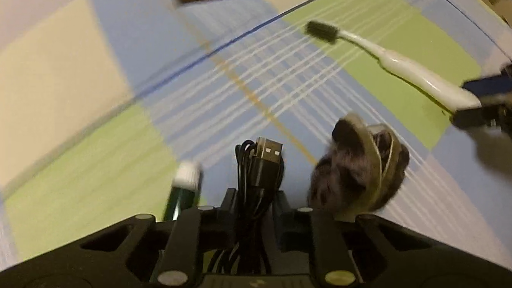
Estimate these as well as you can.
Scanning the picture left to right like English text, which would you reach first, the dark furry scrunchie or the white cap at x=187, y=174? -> The white cap.
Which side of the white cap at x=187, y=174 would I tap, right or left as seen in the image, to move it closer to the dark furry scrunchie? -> Left.
